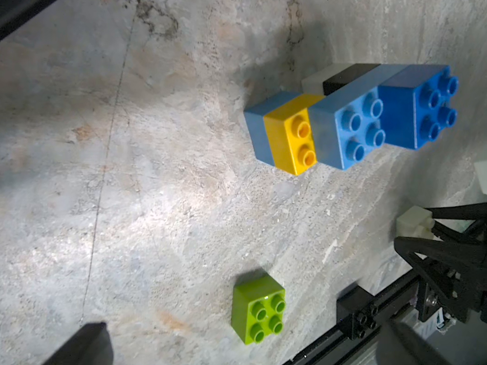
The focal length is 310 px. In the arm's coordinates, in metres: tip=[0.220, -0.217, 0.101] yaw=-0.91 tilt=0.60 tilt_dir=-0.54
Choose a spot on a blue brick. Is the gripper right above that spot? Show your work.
Blue brick: at (415, 93)
Where the gripper would land: (151, 219)
Offset right in the image ≈ 0.110 m
Offset up in the image ≈ 0.064 m
Image right, in the arm's axes = (cos(yaw), sin(yaw)) = (cos(-0.91), sin(-0.91)) = (0.614, -0.790)
Image up, in the arm's axes = (-sin(yaw), cos(yaw)) = (0.790, 0.614)
Move = offset right * image right + offset up * image up = 0.110 * (0.614, -0.790) + 0.064 * (0.790, 0.614) = (0.118, -0.048) m
Goal = tip + move = (0.220, -0.217) + (0.118, -0.048) = (0.338, -0.265) m
Distance to move = sqrt(0.118^2 + (-0.048)^2) = 0.127 m
Lined up (within 0.02 m)? 0.127 >= 0.02, so no
